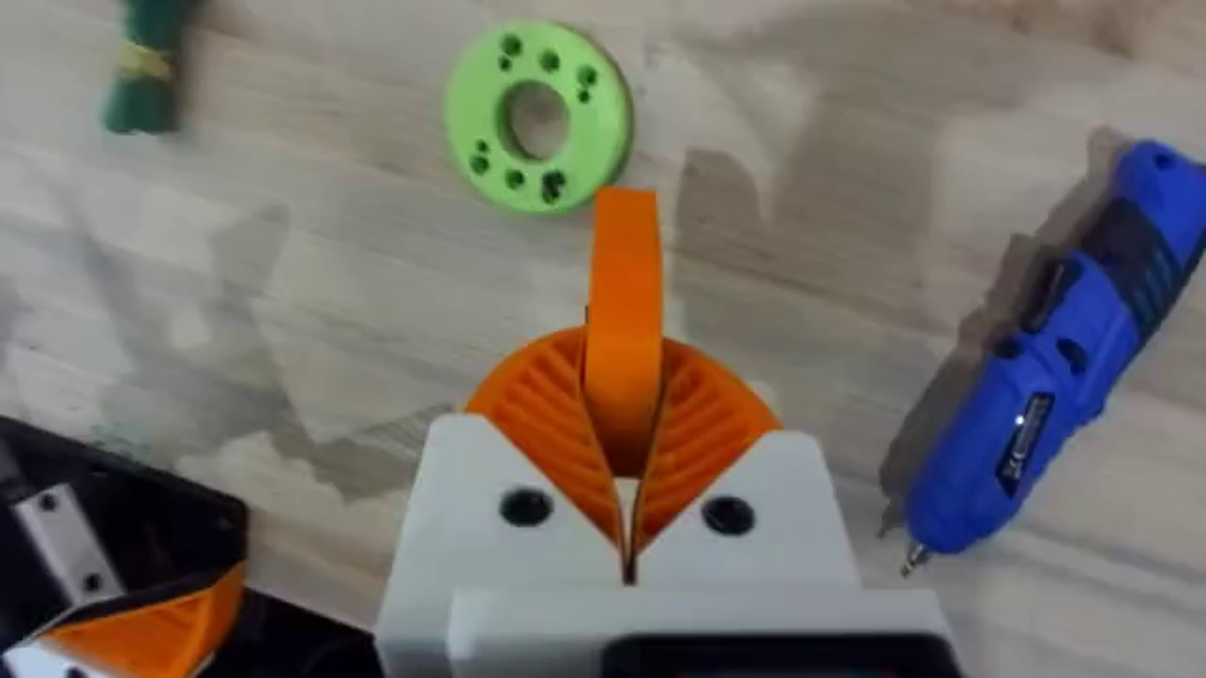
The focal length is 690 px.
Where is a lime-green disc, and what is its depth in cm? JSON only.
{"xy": [530, 53], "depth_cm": 33.0}
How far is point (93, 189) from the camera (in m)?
0.410
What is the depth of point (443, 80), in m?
0.360
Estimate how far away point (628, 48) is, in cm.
34.3
